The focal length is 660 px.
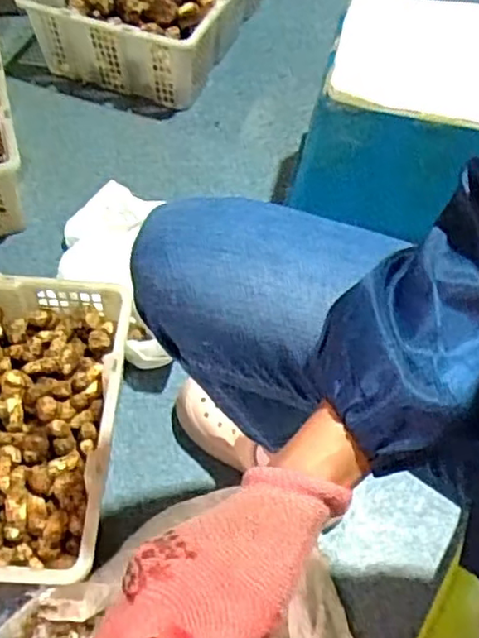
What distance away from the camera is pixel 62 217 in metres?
1.062

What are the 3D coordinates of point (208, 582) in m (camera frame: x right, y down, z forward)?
(-0.015, 0.123, 0.311)

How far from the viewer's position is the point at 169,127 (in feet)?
3.871

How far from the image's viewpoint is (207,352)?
0.451 metres

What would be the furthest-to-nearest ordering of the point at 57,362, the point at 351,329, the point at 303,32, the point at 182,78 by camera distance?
1. the point at 303,32
2. the point at 182,78
3. the point at 57,362
4. the point at 351,329

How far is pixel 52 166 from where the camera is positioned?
1115 millimetres

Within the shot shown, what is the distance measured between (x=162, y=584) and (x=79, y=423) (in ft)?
1.569

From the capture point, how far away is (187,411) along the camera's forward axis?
0.831 m

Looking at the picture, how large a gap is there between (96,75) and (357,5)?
0.550m

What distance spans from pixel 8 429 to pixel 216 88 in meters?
0.753

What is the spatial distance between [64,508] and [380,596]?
37.7 cm

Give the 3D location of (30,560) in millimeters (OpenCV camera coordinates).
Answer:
(-217, 251, 685)

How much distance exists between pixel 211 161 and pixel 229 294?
769mm

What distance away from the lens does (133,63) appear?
1.168 metres

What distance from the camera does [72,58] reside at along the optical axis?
1191mm

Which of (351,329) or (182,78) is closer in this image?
(351,329)

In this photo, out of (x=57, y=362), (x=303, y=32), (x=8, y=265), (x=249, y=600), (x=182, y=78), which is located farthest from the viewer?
(x=303, y=32)

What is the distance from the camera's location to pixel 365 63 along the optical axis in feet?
2.875

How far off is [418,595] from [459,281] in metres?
0.546

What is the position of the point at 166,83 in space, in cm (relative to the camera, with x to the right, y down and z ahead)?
(-13.0, -41.6, 115.9)

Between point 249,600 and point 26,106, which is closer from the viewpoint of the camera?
point 249,600

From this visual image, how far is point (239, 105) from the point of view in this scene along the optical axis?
121.0 cm

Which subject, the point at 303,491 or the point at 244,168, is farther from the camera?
the point at 244,168
